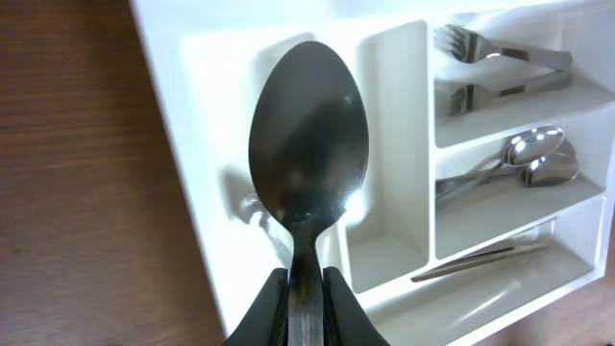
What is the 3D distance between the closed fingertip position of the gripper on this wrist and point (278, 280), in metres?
0.015

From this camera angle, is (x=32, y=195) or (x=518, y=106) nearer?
(x=32, y=195)

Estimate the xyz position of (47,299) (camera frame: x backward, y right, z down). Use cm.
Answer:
(-20.8, -17.6, 8.5)

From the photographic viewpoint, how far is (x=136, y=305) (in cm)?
23.1

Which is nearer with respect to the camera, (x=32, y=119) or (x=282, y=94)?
(x=282, y=94)

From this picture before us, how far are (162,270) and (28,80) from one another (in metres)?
0.147

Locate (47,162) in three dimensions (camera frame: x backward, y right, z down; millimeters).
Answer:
(-189, -160, -7)

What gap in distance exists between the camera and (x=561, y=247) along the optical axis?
1.276 feet

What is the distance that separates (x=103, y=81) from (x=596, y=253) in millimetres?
522

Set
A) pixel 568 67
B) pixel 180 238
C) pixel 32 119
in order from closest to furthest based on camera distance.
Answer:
pixel 32 119 < pixel 180 238 < pixel 568 67

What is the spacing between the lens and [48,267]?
0.667 feet

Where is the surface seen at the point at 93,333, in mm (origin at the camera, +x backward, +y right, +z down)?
(-225, -156, 116)

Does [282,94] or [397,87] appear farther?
[397,87]

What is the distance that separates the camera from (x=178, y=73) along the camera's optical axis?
0.542 feet

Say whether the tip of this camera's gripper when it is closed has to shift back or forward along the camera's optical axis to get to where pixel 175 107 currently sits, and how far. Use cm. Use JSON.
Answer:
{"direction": "forward", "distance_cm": 7.3}

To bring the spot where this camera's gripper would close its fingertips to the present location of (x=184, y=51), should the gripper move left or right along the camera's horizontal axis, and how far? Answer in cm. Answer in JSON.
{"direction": "left", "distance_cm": 6.6}

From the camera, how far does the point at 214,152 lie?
22.3 centimetres

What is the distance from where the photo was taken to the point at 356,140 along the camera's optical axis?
0.399 ft

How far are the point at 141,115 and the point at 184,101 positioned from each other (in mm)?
52

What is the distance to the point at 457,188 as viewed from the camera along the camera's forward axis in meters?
0.319

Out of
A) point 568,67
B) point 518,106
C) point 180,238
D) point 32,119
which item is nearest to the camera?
point 32,119

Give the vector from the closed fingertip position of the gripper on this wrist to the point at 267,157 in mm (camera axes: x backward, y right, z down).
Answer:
(-21, -14, -40)

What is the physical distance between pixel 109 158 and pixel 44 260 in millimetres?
79

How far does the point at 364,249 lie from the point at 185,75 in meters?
0.206

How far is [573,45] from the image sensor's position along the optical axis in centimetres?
32.0

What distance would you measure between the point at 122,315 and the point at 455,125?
0.306 metres

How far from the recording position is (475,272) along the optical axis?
14.19 inches
